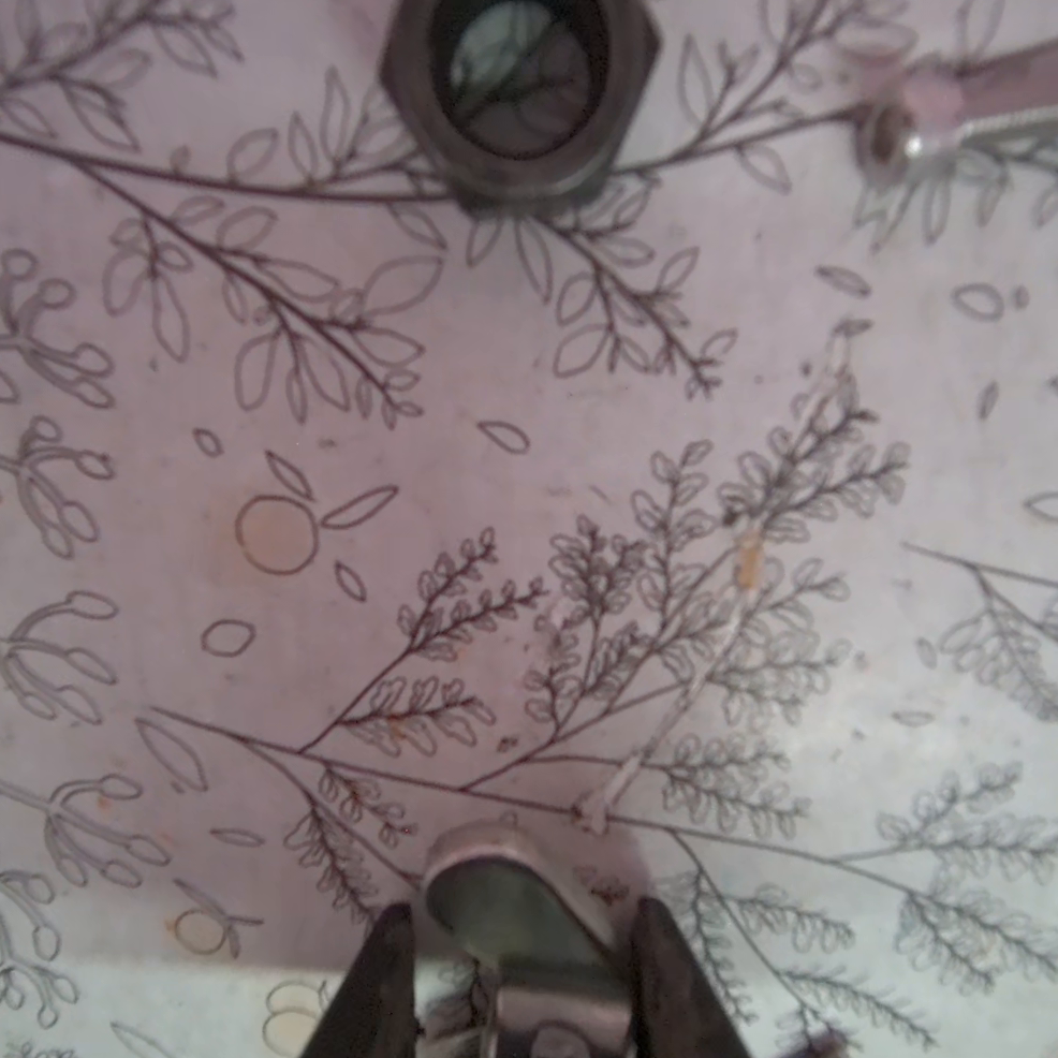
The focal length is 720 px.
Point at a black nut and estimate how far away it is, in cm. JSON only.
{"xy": [524, 41], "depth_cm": 6.7}
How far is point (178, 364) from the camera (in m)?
0.08
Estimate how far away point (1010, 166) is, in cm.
7.1
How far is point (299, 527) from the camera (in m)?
0.08
